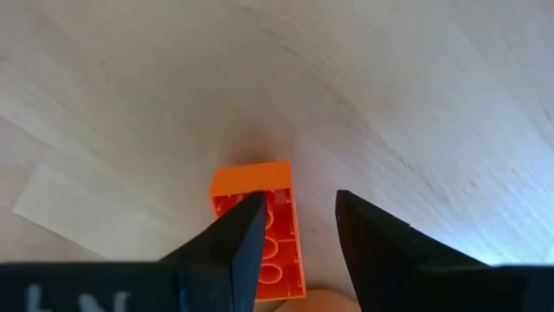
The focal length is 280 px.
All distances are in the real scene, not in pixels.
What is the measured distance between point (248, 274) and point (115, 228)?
8.9 cm

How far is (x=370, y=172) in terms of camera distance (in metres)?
0.12

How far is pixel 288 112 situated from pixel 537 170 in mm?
107

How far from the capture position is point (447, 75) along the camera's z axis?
0.333ft

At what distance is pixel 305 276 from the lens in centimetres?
14.3

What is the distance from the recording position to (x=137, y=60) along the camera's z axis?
0.10 meters

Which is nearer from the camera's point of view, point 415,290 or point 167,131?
point 415,290

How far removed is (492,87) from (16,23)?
0.560 feet

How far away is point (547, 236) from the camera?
12.8cm

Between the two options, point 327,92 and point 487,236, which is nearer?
point 327,92

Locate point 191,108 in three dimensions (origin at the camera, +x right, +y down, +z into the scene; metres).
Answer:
(-0.032, -0.017, 0.107)

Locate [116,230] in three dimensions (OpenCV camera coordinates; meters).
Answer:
(-0.075, 0.036, 0.131)

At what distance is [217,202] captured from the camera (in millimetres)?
105

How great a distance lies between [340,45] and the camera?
3.86 inches

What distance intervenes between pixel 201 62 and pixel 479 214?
0.440 ft

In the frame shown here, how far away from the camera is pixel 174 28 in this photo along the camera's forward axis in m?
0.10

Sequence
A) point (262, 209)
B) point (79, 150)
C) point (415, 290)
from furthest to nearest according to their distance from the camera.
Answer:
point (79, 150), point (262, 209), point (415, 290)

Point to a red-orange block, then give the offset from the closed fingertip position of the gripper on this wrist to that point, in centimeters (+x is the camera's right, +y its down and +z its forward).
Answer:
(284, 232), offset (-0.7, 1.2, 0.0)
